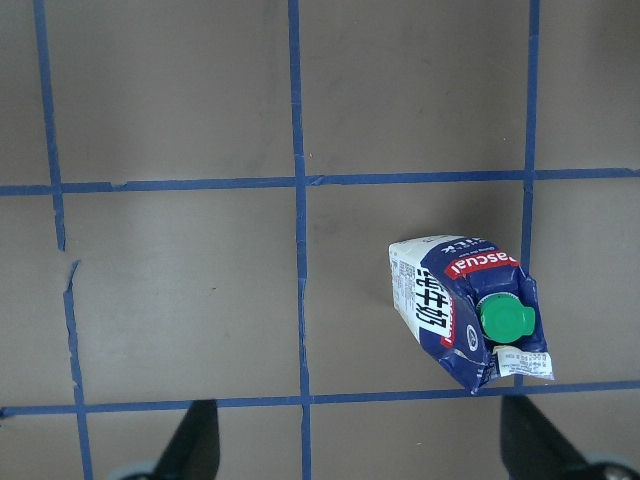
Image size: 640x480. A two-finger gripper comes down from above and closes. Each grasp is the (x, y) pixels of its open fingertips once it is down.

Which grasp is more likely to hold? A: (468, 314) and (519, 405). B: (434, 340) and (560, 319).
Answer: B

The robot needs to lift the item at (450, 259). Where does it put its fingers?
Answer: [[440, 373], [548, 316]]

